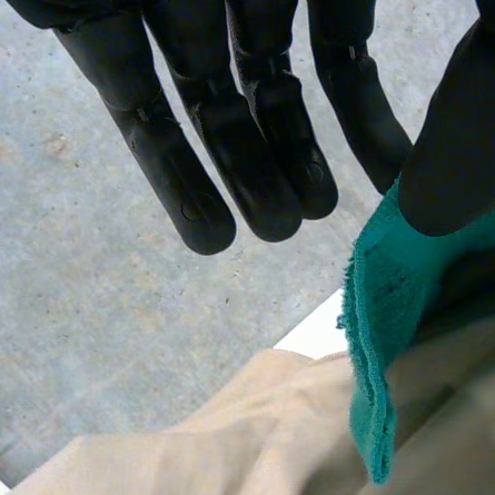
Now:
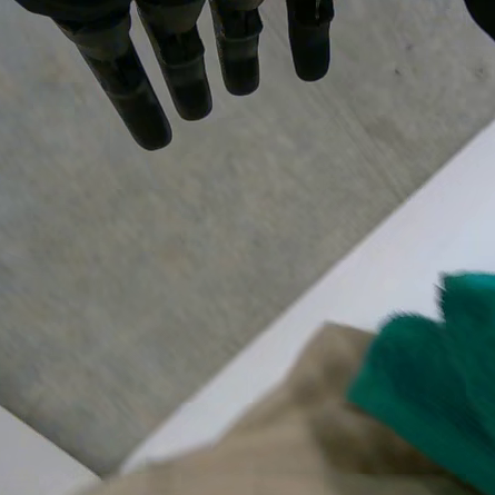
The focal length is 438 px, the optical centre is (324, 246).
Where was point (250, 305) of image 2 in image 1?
[219, 358]
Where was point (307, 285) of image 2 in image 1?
[273, 340]
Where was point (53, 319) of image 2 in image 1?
[31, 367]
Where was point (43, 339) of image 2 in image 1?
[19, 387]
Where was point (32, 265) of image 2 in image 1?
[18, 315]
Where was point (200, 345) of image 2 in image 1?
[169, 396]
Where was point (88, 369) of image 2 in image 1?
[58, 418]
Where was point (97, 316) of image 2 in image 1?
[72, 365]
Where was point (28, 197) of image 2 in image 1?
[22, 253]
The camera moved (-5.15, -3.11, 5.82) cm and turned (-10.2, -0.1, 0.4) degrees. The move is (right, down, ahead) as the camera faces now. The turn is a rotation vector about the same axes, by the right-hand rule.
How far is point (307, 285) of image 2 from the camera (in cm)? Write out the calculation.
Same point in image 1: (273, 340)
Lens distortion: small
Corrected for the turn = (273, 340) rotated by (10.2, 0.1, -0.4) degrees = (275, 261)
Shift in x = 275 − 307 = -32 px
Pixels from centre = 275 − 324 = -49 px
Depth = (focal length × move right − pixels from centre × move ahead) / shift = (438 × (-5.15) − (-49) × 5.82) / (-32) = (-2255.7 − (-285.18)) / (-32) = -1970.52 / (-32) = 61.6 cm
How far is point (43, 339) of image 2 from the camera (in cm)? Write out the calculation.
Same point in image 1: (19, 387)
Lens distortion: small
Corrected for the turn = (19, 387) rotated by (10.2, 0.1, -0.4) degrees = (33, 307)
Shift in y = 307 − 339 = -32 px
Pixels from centre = 307 − 246 = 61 px
Depth = (focal length × move down − pixels from centre × move ahead) / shift = (438 × (-3.11) − 61 × 5.82) / (-32) = (-1362.18 − 355.02) / (-32) = -1717.2 / (-32) = 53.7 cm
